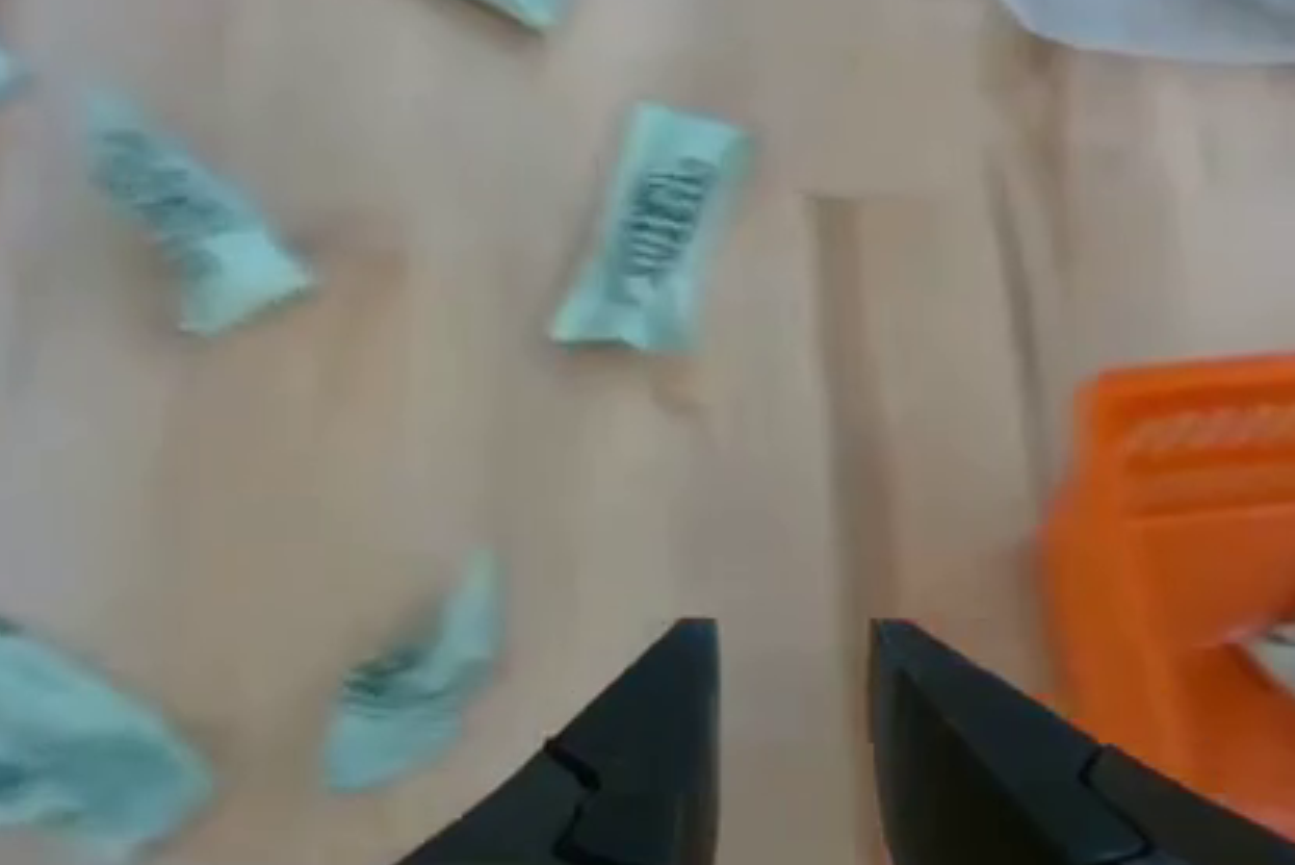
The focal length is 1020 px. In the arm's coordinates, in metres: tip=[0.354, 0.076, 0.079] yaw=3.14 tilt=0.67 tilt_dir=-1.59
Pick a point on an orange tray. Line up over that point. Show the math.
Orange tray: pixel (1193, 479)
Spot straight below the gripper: (766, 742)
Gap right in the picture: about 0.082 m
Gap up in the picture: about 0.049 m
Picture right, in the arm's axes = (cos(yaw), sin(yaw)) = (cos(3.14), sin(3.14)) = (-1.000, 0.002)
Picture up, in the arm's axes = (-sin(yaw), cos(yaw)) = (-0.002, -1.000)
Move = gap right * picture right + gap up * picture up = 0.082 * (-1.000, 0.002) + 0.049 * (-0.002, -1.000) = (-0.082, -0.049) m
Goal = tip + move = (0.354, 0.076) + (-0.082, -0.049) = (0.272, 0.027) m
Distance to move = sqrt((-0.082)^2 + (-0.049)^2) = 0.096 m
Already lined up (within 0.02 m)? 0.096 >= 0.02, so no
